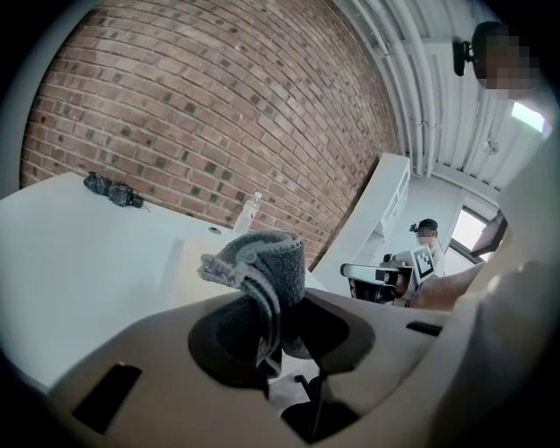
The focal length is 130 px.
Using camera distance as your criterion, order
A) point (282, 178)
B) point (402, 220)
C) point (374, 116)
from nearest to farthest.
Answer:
point (282, 178) < point (374, 116) < point (402, 220)

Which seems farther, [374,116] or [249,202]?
[374,116]

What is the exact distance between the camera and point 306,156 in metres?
0.704

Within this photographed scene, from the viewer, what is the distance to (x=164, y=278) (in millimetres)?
222

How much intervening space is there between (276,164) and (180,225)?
1.686 ft

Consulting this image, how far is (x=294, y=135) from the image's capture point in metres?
0.608

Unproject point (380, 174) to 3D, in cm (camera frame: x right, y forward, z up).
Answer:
(93.3, 100.3, 46.0)

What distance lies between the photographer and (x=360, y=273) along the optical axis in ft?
0.656

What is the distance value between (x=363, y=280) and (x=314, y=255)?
1.103 meters

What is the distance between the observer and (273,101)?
47.7cm

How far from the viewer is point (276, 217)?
2.629 feet

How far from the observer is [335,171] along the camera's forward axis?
0.882 metres

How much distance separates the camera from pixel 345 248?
1081mm

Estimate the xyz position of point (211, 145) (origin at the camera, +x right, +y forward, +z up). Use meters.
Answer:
(-0.274, 0.456, 0.320)

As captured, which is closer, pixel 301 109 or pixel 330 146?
pixel 301 109

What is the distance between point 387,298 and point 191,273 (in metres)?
0.447

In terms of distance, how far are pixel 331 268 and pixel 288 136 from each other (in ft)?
3.545

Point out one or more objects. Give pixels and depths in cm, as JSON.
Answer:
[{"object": "folded grey cloth", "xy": [260, 275], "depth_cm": 7.7}]
